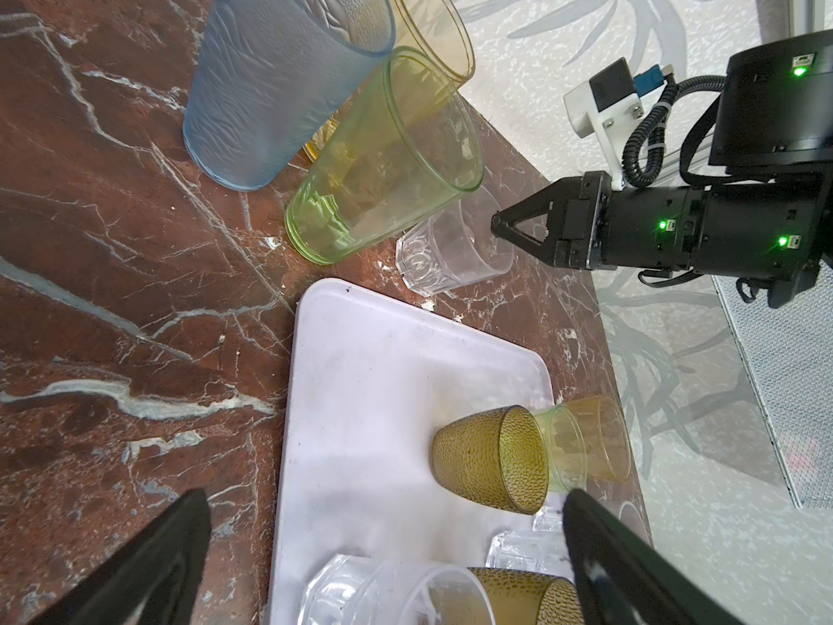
what's the in-plane offset to the tall green tumbler near (400, 159) from the tool tip's line Slide 0.6cm to the right and 7.1cm up.
Give the two-axis move, ignoring depth, that centers the gripper on the tall blue-grey tumbler near (289, 55). 4.6cm to the left and 11.4cm up should do it.
How far does the arm still need to advance before the fingertips are even with the tray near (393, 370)? 19.4cm from the fingertips.
fingertips to the tall green tumbler near (400, 159), forward component along the approach axis only? 13.4cm or so.
How far does the TCP still need to travel forward to reach the level of the tall blue-grey tumbler near (289, 55)? Something like 13.2cm.
how much do we shift the wrist sideways to center the fingers on the tray 0.4cm to the right to line up with the tray.
